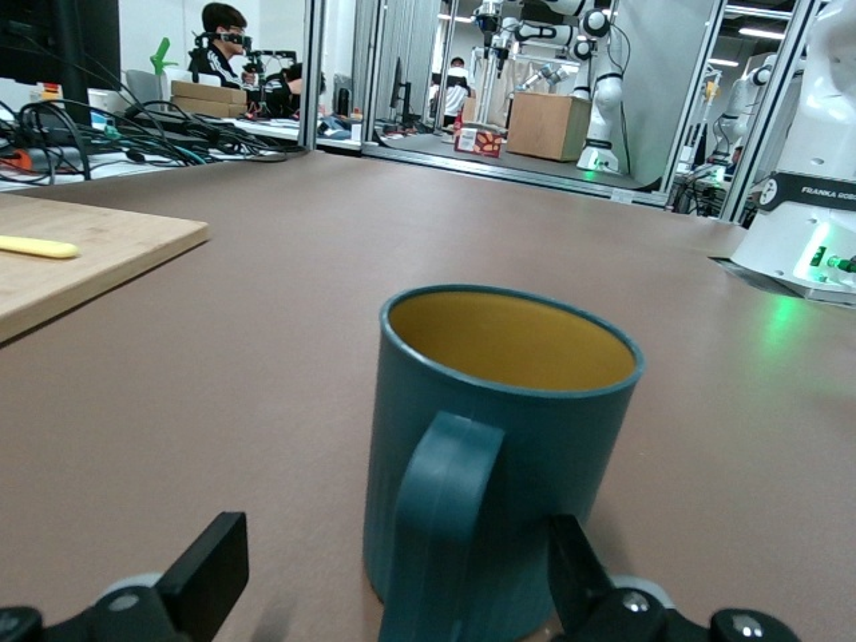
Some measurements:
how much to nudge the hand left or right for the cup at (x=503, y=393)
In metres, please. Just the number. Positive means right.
0.028
